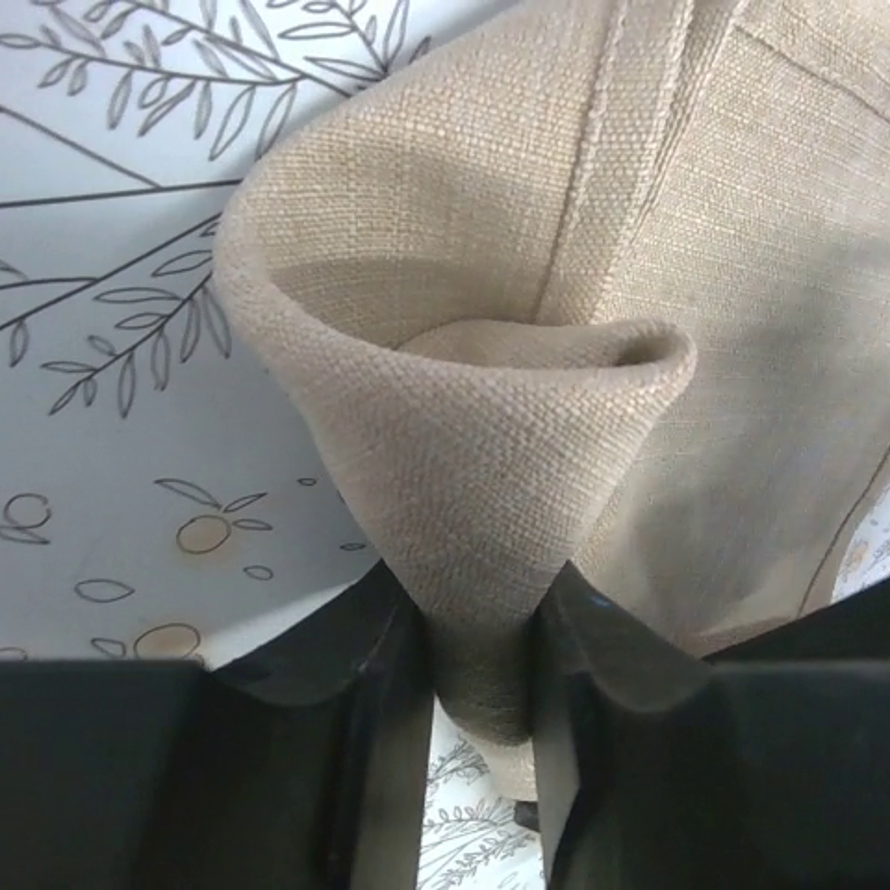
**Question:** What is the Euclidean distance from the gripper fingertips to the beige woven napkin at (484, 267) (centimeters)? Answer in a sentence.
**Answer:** Measured from the fingertips, the beige woven napkin at (484, 267) is 5.7 cm away.

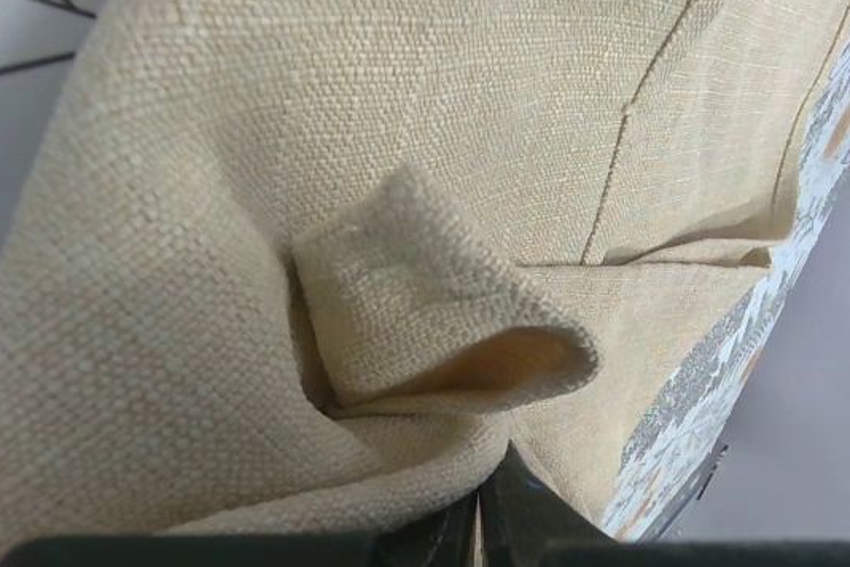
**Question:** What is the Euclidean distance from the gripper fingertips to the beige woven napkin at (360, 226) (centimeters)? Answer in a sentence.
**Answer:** Measured from the fingertips, the beige woven napkin at (360, 226) is 7.5 cm away.

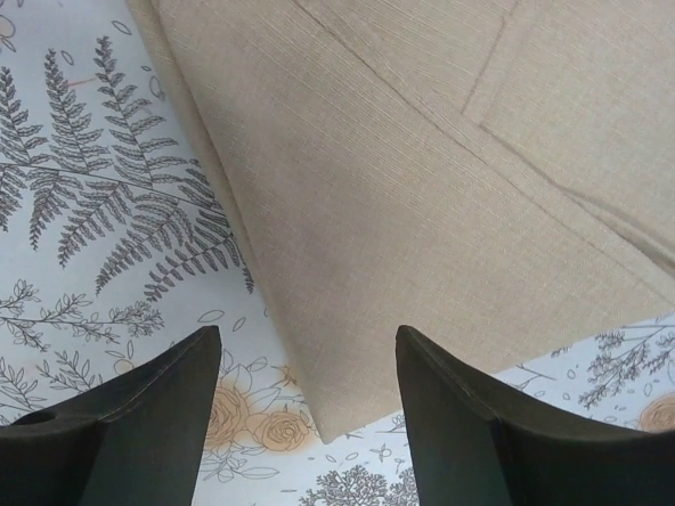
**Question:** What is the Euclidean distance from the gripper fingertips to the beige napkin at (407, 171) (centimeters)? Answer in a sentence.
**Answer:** Measured from the fingertips, the beige napkin at (407, 171) is 9.2 cm away.

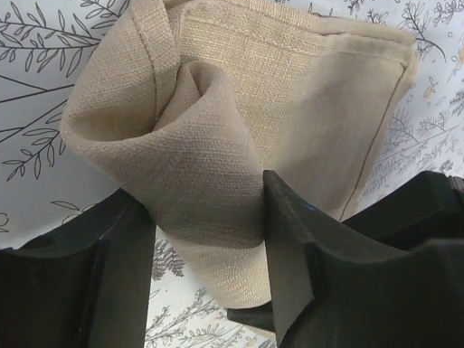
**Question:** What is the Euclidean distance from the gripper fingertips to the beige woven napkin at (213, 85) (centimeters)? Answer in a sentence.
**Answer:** Measured from the fingertips, the beige woven napkin at (213, 85) is 4.7 cm away.

